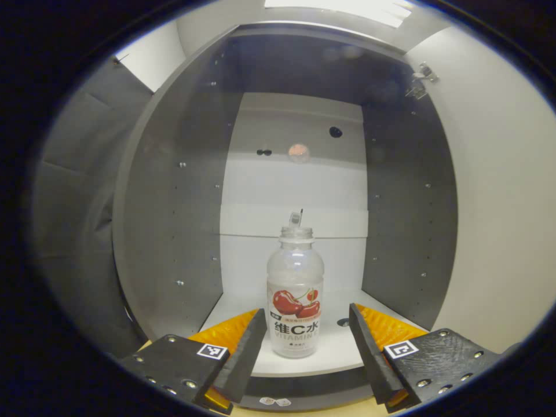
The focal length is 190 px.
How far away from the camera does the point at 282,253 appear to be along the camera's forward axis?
18.0 cm

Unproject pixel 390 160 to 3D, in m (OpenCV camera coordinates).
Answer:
(0.246, -0.123, 0.343)

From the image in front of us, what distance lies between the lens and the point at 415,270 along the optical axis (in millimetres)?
243

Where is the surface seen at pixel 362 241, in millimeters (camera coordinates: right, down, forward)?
(221, 100, 441)

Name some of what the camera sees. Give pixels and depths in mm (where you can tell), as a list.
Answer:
- open cabinet (180,219): 232 mm
- clear bottle (294,292)
- open door (511,214)

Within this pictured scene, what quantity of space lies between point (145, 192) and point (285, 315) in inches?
7.96

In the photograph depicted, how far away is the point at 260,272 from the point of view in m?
0.42

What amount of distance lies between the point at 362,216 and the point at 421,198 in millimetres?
202

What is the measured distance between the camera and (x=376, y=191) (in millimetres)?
405

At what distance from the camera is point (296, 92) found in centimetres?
47.0

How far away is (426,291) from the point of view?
0.660ft

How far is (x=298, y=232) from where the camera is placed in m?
0.18

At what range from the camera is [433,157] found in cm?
21.1

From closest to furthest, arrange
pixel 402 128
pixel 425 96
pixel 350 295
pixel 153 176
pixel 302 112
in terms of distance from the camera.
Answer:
1. pixel 153 176
2. pixel 425 96
3. pixel 402 128
4. pixel 350 295
5. pixel 302 112

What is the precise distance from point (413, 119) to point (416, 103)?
3.9cm

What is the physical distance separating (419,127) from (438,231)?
0.713ft

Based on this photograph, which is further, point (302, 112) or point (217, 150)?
point (302, 112)

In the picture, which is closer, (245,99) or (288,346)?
(288,346)
